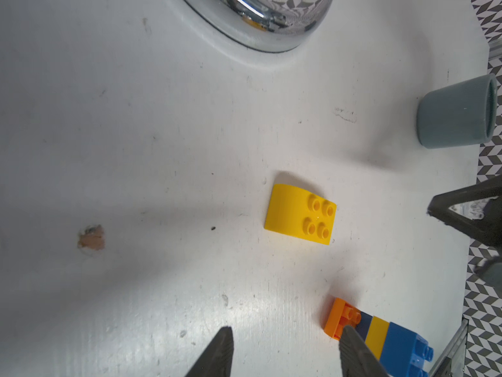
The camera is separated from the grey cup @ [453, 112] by 11 inches.
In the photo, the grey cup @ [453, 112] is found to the right of the gripper.
